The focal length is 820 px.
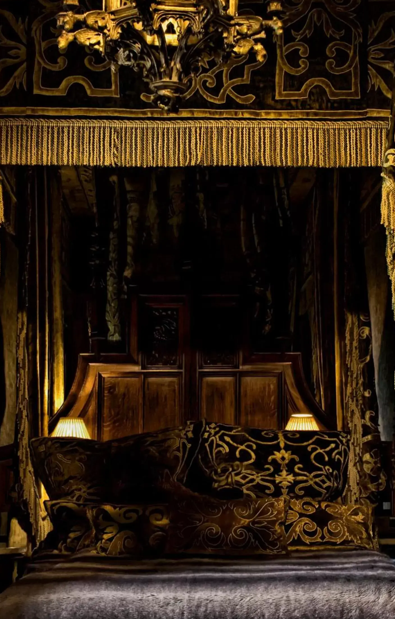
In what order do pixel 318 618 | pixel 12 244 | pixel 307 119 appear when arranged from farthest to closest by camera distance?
pixel 12 244, pixel 307 119, pixel 318 618

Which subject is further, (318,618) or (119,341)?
(119,341)

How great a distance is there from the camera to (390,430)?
6037mm

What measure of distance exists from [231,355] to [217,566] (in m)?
2.78

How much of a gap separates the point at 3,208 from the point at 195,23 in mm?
1530

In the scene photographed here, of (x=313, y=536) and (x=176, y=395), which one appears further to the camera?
(x=176, y=395)

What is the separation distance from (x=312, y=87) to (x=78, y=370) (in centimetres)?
311

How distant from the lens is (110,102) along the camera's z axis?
12.4 feet

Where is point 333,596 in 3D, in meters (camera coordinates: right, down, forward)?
(0.53, 1.12, 3.18)

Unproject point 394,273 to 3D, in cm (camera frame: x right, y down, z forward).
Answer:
(88, -16, 368)

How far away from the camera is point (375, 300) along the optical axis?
6.51 metres

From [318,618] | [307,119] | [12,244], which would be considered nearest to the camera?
[318,618]

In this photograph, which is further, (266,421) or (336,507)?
(266,421)

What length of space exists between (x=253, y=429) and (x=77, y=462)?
1.03m

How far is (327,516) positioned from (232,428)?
31.4 inches

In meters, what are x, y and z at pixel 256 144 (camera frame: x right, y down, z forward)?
(0.27, -0.76, 3.80)

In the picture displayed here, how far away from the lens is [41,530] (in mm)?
5518

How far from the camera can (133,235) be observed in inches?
247

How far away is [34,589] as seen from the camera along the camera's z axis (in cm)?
317

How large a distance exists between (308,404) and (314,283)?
0.91m

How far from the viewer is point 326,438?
4658mm

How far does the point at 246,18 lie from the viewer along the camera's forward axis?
9.51ft

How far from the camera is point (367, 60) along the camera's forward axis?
3.83m
